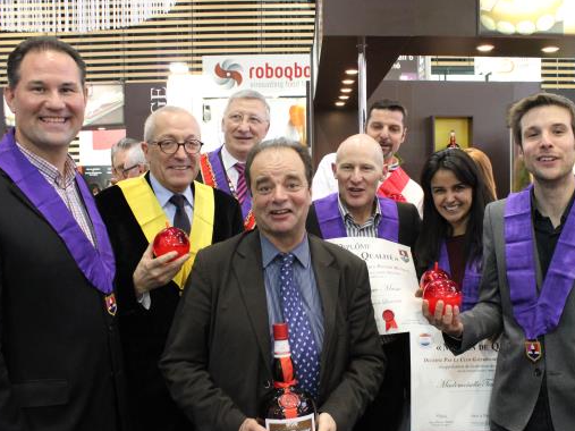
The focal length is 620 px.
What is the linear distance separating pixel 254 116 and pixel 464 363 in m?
1.63

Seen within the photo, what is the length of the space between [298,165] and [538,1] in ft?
10.0

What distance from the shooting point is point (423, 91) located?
708 cm

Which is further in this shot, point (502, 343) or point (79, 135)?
point (79, 135)

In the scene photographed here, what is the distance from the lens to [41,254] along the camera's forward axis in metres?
1.73

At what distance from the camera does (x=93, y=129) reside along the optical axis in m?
9.16

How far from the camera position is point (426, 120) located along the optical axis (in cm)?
709

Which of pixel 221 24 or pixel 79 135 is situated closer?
pixel 79 135

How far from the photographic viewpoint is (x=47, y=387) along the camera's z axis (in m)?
1.73

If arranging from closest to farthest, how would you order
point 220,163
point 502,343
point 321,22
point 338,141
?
1. point 502,343
2. point 220,163
3. point 321,22
4. point 338,141

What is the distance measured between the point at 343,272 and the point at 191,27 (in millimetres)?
12946

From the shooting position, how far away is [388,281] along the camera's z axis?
7.37 feet

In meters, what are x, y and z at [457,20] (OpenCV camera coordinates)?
(1.13, -1.30, 4.07)

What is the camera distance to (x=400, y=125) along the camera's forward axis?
3.81m

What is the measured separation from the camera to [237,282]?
6.00 feet

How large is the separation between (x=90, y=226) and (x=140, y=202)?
1.19 feet

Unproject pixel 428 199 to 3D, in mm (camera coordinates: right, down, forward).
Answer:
(566, -66, 2466)

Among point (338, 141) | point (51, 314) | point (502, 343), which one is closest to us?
point (51, 314)

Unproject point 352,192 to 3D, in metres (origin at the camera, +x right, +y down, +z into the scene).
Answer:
(0.26, -0.09, 2.48)

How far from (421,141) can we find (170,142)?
204 inches

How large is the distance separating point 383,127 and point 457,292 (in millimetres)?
1902

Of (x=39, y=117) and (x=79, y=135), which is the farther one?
(x=79, y=135)

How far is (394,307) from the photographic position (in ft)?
7.36
